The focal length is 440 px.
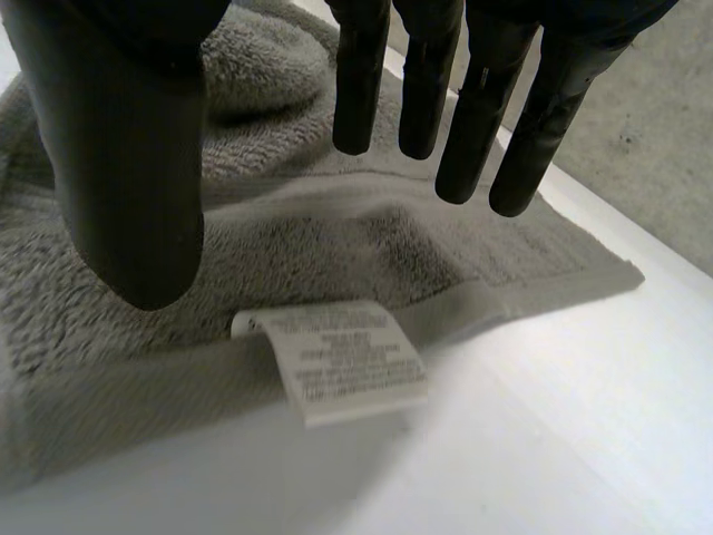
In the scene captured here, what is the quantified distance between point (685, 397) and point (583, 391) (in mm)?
94

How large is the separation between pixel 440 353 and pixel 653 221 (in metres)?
0.559

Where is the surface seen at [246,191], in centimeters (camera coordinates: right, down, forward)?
(-4.1, -2.8, 17.2)

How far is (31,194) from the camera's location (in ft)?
0.403

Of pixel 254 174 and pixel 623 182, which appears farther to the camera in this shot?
pixel 623 182

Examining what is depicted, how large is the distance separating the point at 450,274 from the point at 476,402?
0.063 m

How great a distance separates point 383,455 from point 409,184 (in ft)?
0.534

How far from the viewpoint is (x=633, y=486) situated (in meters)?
0.160

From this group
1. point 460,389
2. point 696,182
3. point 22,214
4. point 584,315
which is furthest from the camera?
point 696,182

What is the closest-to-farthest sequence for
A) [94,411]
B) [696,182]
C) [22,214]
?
1. [94,411]
2. [22,214]
3. [696,182]

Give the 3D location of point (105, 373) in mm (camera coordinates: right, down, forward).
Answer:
(-58, 26, 102)

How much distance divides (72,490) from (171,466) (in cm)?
1.8

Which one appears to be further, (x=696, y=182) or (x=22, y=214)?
(x=696, y=182)

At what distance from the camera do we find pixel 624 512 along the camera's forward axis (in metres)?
0.148

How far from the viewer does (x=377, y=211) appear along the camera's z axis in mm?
203

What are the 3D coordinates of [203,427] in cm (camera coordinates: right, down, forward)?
(-3.5, 3.9, 10.3)

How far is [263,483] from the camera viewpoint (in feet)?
0.329

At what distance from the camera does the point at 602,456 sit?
16.4 cm

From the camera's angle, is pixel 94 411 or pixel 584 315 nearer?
pixel 94 411

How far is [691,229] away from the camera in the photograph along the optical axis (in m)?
0.554

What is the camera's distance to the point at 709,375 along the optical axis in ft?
0.903

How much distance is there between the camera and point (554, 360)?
0.646ft

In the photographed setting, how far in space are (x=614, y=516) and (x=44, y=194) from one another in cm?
20.4
